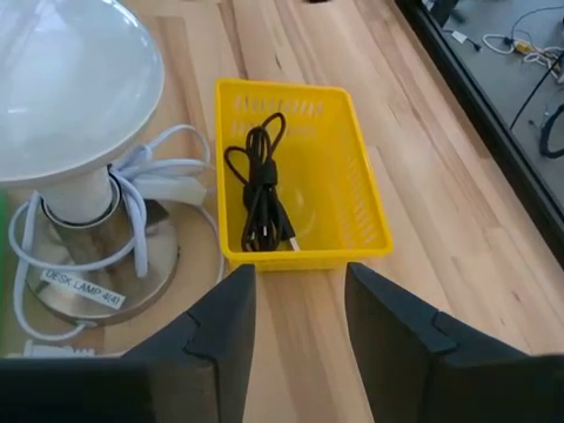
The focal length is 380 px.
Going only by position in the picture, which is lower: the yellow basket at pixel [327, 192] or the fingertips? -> the fingertips
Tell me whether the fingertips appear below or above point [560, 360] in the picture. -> above
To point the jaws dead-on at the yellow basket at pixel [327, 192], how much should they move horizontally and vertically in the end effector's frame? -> right 4.0 cm and down 4.2 cm
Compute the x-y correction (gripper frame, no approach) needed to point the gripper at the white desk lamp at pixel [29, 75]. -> left 8.3 cm and up 5.5 cm
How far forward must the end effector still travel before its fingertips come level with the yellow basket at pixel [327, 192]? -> approx. 21.8 cm
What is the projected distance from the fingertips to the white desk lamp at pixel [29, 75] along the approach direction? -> approx. 2.8 cm
